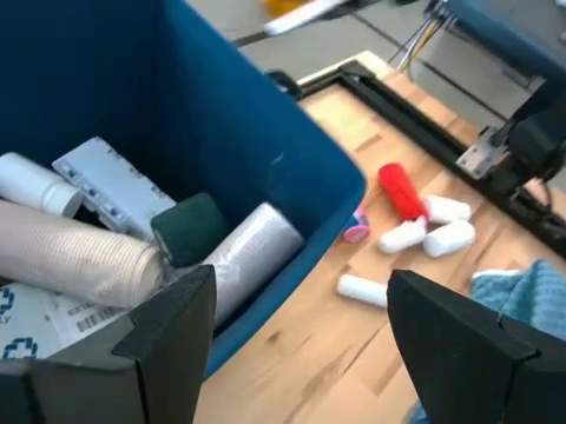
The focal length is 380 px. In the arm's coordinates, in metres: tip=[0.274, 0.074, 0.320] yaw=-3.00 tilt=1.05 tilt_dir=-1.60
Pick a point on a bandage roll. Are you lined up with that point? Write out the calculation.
Bandage roll: pixel (52, 254)
Spot straight below the gripper: below the image
Error right in the image ≈ -0.128 m
Error up in the image ≈ 0.108 m
Image right, in the arm's axes = (cos(yaw), sin(yaw)) = (cos(-3.00), sin(-3.00)) = (-0.990, -0.141)
Image up, in the arm's axes = (-sin(yaw), cos(yaw)) = (0.141, -0.990)
Move = error right × image right + error up × image up = -0.128 × (-0.990, -0.141) + 0.108 × (0.141, -0.990) = (0.142, -0.089) m
New position = tip + move = (0.274, 0.074) + (0.142, -0.089) = (0.416, -0.015) m
Length of the move = √(0.142² + (-0.089)²) = 0.168 m
Lined up (within 0.02 m)? 0.168 ≥ 0.02, so no
